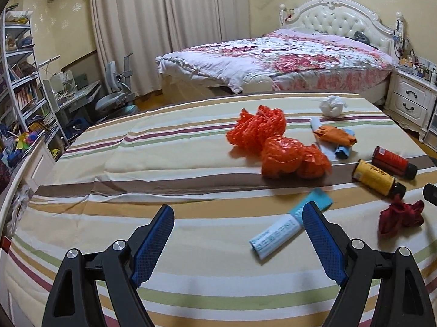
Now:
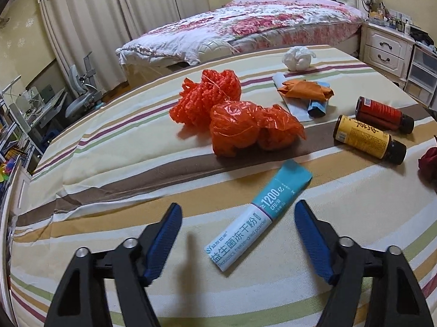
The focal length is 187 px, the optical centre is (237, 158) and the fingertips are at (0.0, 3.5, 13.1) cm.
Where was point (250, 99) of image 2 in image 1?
[293, 136]
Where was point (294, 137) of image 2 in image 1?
[323, 171]
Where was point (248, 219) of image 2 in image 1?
[285, 223]
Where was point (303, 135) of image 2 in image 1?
[330, 170]
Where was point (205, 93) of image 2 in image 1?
[261, 125]
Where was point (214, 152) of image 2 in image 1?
[262, 172]
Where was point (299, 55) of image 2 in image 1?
[334, 104]
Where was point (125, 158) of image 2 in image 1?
[175, 162]
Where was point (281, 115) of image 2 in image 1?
[318, 153]
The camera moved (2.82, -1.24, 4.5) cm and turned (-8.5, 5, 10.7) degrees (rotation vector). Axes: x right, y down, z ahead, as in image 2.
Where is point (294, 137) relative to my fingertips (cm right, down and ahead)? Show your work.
Match in image 1: (323, 171)
Lens distortion: small
Corrected for the turn = (323, 171) rotated by (8.5, -5, -10.7) degrees = (303, 129)
Shift in x = 303 − 294 = 9 px, too small to triangulate
Estimated depth ≈ 14.5 cm
Right of the camera = (x − centre x) × depth ÷ focal length = (294 − 237) × 14.5 ÷ 187 = 4.4 cm
Down from the camera = (y − centre y) × depth ÷ focal length = (137 − 158) × 14.5 ÷ 187 = -1.6 cm
Offset = (right, down, depth) − fingertips = (4.4, -1.6, 14.5) − (0.0, 3.5, 13.1) = (4.4, -5.1, 1.4) cm
Between the fingers? no
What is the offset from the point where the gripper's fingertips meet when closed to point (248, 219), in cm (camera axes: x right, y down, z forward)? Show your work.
Match in image 1: (285, 223)
Lens distortion: small
Corrected for the turn = (285, 223) rotated by (8.5, -5, -10.7) degrees = (275, 185)
Shift in y = 185 − 219 = -34 px
Pixels from centre = 185 − 158 = 27 px
Depth = (focal length × move down − pixels from centre × move ahead) ÷ shift = (187 × (-1.24) − 27 × 4.5) ÷ (-34) = (-231.88 − 121.5) ÷ (-34) = -353.38 ÷ (-34) = 10.4 cm
Right of the camera ≈ 0.6 cm
Down from the camera ≈ 3.6 cm
Offset = (right, down, depth) − fingertips = (0.6, 3.6, 10.4) − (0.0, 3.5, 13.1) = (0.6, 0.1, -2.7) cm
Between the fingers? maybe
